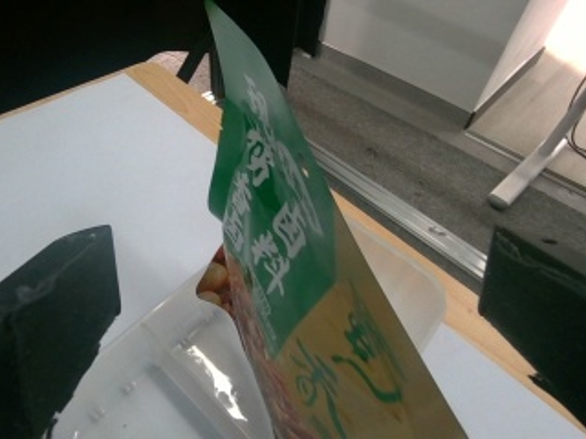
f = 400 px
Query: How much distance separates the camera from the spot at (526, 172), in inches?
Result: It's roughly 55.5 inches from the lens.
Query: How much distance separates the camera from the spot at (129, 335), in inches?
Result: It's roughly 9.7 inches from the lens.
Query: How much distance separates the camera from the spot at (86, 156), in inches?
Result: It's roughly 16.5 inches from the lens.
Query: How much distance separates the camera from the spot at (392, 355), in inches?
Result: It's roughly 4.4 inches from the lens.
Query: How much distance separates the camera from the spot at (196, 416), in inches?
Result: It's roughly 10.6 inches from the lens.
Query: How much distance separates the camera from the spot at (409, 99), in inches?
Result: It's roughly 66.3 inches from the lens.
